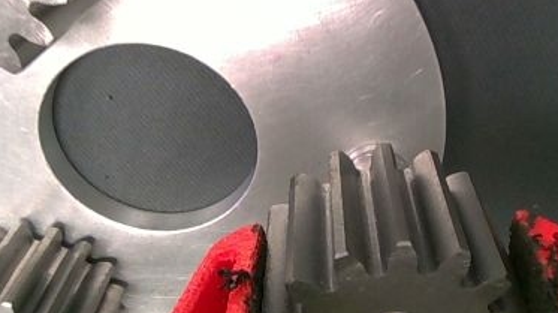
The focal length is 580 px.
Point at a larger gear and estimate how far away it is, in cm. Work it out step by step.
Position in the image: (394, 307)
Opposite edges: (265, 295), (508, 273)
Apparent span = sqrt((508 - 265)**2 + (295 - 273)**2) = 244 px
Physical span ~ 3.5 cm
Depth = focal length * physical span / apparent span = 580 * 3.5 / 244 = 8.3 cm
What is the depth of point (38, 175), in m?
0.14
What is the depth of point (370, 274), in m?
0.08
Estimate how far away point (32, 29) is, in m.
0.09
